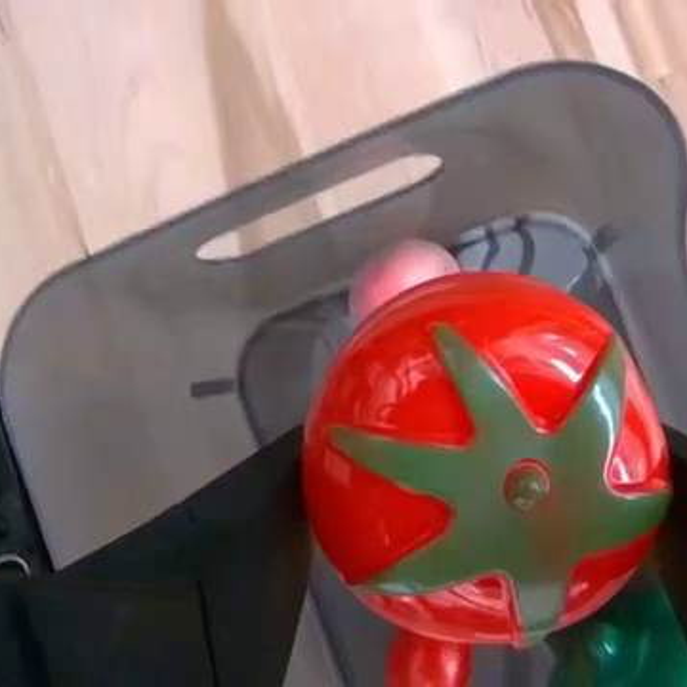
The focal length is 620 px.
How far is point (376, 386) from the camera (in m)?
0.079
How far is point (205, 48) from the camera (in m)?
0.204
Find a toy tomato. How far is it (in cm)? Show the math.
Location: (487, 458)
Edge pixels: (317, 539), (641, 384)
Apparent size = √((641 − 317)² + (539 − 384)²) = 359 px
Actual size ≈ 4.8 cm
Depth = focal length × actual size / apparent size = 620 × 4.8 / 359 = 8.3 cm
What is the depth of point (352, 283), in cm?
19.0
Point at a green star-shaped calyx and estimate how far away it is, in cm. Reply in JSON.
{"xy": [539, 512], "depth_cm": 7.8}
